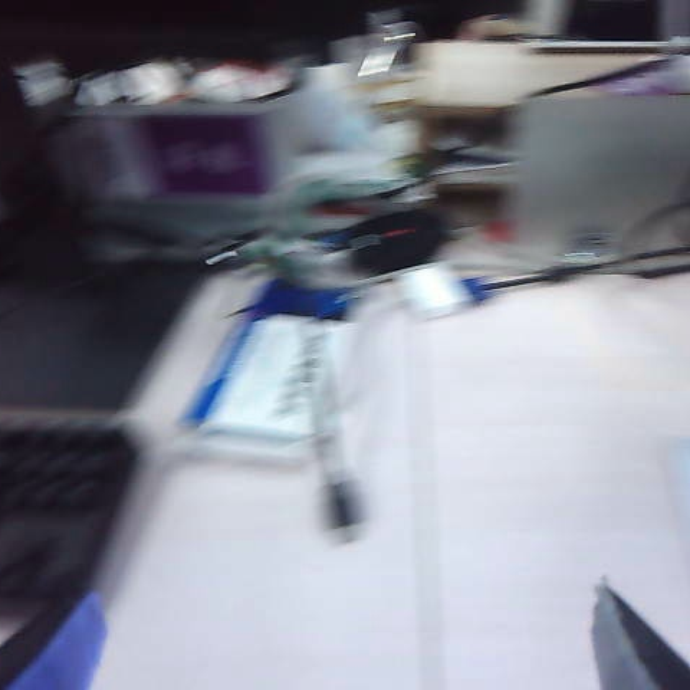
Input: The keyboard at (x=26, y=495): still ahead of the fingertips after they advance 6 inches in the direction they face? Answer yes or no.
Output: yes
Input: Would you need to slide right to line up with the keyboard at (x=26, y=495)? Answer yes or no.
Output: no
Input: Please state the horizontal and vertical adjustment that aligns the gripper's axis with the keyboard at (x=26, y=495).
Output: left 9.0 inches, down 7.9 inches
